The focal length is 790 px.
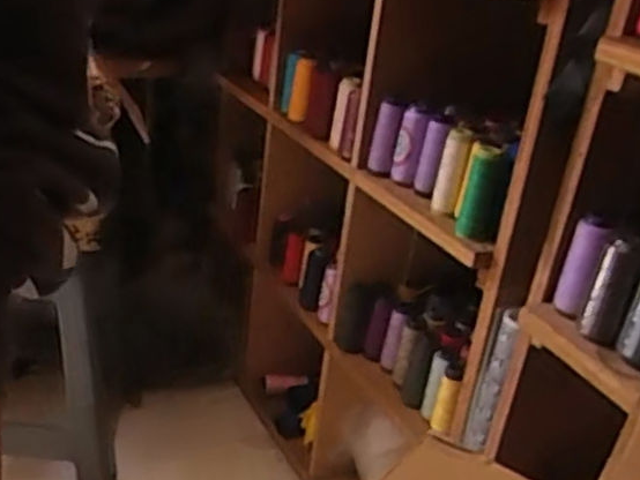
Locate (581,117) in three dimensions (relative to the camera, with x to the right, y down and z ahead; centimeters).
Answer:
(26.3, -12.2, 82.0)

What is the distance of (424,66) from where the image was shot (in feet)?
3.632

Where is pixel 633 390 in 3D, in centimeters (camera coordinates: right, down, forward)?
(29.5, 14.2, 74.4)

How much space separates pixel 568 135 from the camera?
0.840 metres

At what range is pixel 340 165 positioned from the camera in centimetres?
127.1

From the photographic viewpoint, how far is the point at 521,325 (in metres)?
0.926

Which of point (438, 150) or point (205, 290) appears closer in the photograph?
point (438, 150)

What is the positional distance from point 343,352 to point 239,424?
442 mm

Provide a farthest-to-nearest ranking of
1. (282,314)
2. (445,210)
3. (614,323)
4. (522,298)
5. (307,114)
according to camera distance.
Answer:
(282,314) > (307,114) > (445,210) > (522,298) > (614,323)

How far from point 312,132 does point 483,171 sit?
0.420 metres

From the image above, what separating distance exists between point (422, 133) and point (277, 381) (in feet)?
2.433

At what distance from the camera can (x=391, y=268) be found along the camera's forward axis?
1.252 meters

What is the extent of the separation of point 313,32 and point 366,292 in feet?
1.470

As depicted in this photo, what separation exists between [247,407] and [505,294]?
864 millimetres

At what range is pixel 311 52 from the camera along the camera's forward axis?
137.6cm

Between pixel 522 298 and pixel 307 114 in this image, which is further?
pixel 307 114

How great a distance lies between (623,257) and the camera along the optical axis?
78.9 cm

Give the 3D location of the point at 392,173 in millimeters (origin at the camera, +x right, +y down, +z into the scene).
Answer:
(105, -95, 1171)

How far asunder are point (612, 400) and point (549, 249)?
18.9cm

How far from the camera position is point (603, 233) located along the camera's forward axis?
32.13 inches

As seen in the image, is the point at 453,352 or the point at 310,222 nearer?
the point at 453,352

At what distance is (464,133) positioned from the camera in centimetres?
103.8

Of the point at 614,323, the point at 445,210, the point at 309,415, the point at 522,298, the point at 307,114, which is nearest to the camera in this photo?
the point at 614,323
